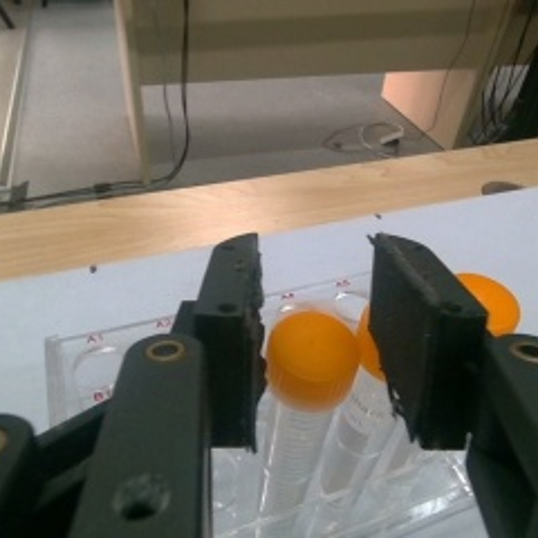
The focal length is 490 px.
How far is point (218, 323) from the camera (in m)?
0.076
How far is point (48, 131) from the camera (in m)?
1.833
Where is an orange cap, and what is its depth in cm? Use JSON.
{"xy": [310, 344], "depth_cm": 9.5}
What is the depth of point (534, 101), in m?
1.327
